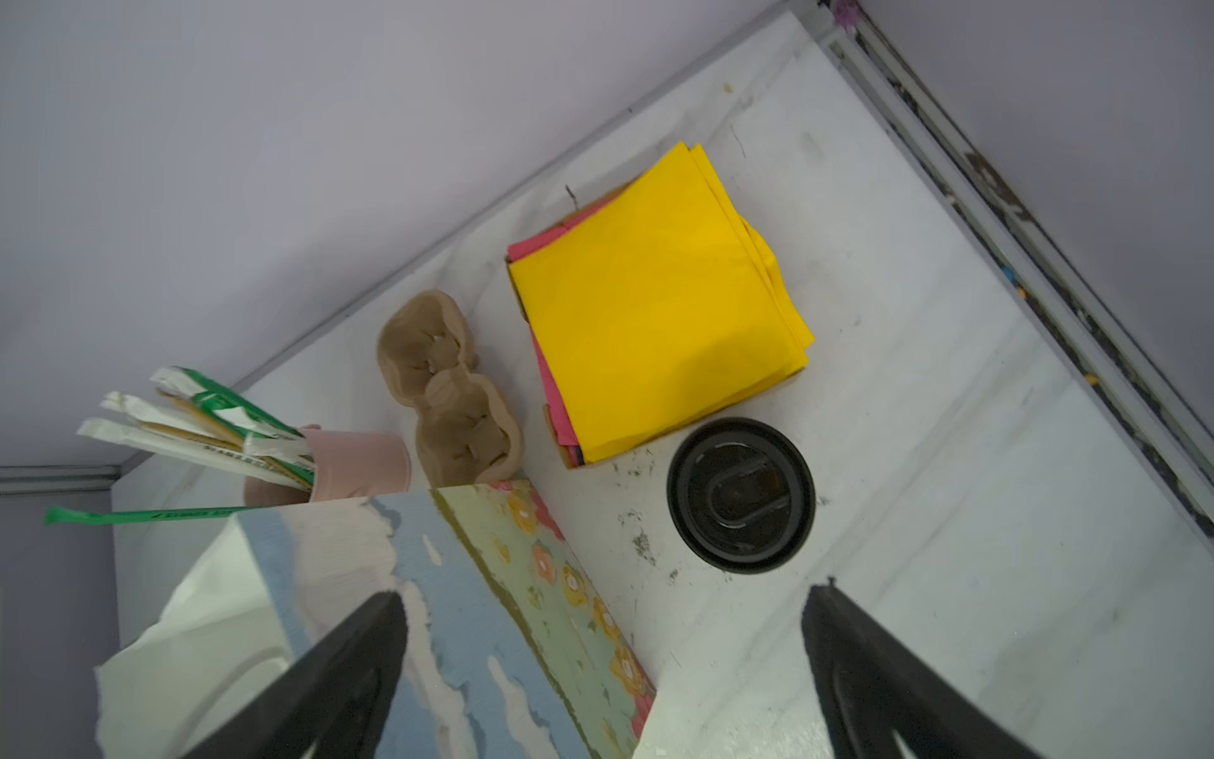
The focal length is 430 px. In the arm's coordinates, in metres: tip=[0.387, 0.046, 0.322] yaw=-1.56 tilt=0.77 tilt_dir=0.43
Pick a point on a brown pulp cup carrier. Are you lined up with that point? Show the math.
Brown pulp cup carrier: at (446, 388)
Going straight down, the gripper lands at: (704, 519)
Gap right in the picture ~ -0.252 m
Gap up in the picture ~ 0.102 m
Picture right, in the arm's axes = (cos(yaw), sin(yaw)) = (cos(-1.56), sin(-1.56)) = (0.011, -1.000)
Picture up, in the arm's axes = (-sin(yaw), cos(yaw)) = (1.000, 0.011)
Move = gap right * picture right + gap up * picture up = -0.252 * (0.011, -1.000) + 0.102 * (1.000, 0.011) = (0.099, 0.253) m
Goal = tip + move = (0.387, 0.046) + (0.099, 0.253) = (0.486, 0.299) m
Length of the move = sqrt(0.099**2 + 0.253**2) = 0.272 m
Lined up (within 0.02 m)? 0.272 >= 0.02, so no
